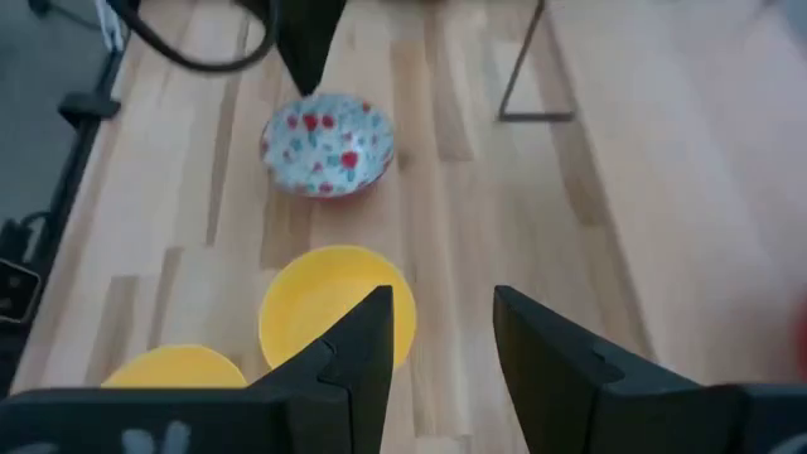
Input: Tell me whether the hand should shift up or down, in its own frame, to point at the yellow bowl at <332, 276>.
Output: Move the gripper down.
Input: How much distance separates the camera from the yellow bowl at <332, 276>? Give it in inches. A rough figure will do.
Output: I'd say 14 in.
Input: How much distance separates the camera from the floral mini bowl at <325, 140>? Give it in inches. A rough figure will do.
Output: I'd say 15 in.
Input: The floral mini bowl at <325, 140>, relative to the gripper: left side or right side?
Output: The answer is left.
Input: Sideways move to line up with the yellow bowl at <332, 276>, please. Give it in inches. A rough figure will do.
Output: About 3 in to the left, I think.
